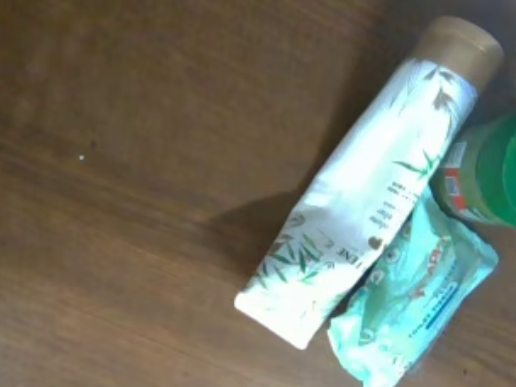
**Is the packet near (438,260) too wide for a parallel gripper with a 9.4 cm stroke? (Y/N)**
N.

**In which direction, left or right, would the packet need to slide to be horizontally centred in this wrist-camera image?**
Left.

